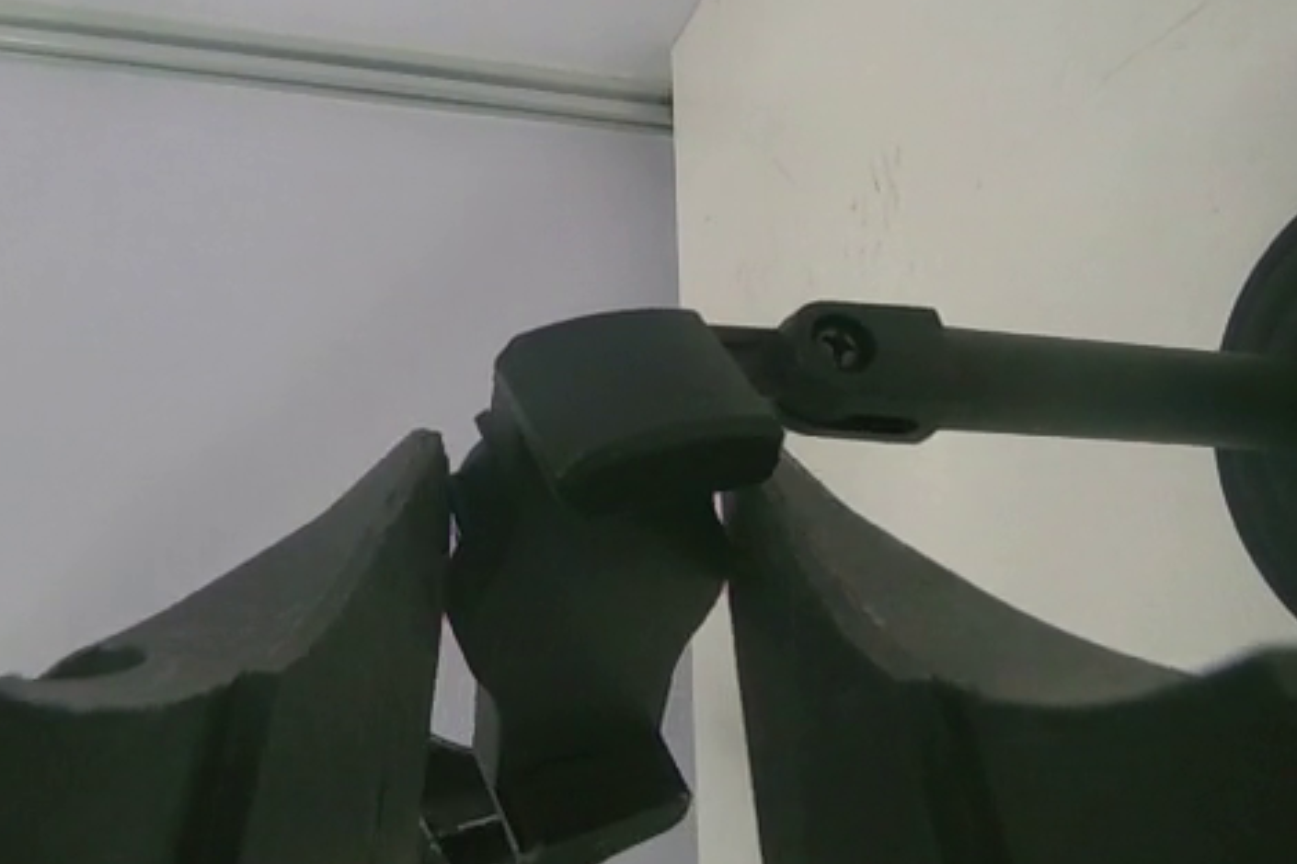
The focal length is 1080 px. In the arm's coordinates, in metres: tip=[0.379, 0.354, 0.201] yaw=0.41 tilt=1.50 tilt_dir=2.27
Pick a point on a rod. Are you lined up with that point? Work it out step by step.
Rod: pixel (1038, 382)
Spot straight below the gripper: right of the picture
Offset right in the picture ≈ -0.008 m
Offset up in the picture ≈ 0.018 m
Picture right, in the arm's axes = (cos(yaw), sin(yaw)) = (cos(0.41), sin(0.41)) = (0.917, 0.399)
Picture up, in the arm's axes = (-sin(yaw), cos(yaw)) = (-0.399, 0.917)
Move = offset right * picture right + offset up * picture up = -0.008 * (0.917, 0.399) + 0.018 * (-0.399, 0.917) = (-0.015, 0.013) m
New position = tip + move = (0.379, 0.354) + (-0.015, 0.013) = (0.364, 0.367) m
Distance to move = sqrt((-0.015)^2 + 0.013^2) = 0.01985 m
Lined up (within 0.02 m)? 0.01985 < 0.02, so yes
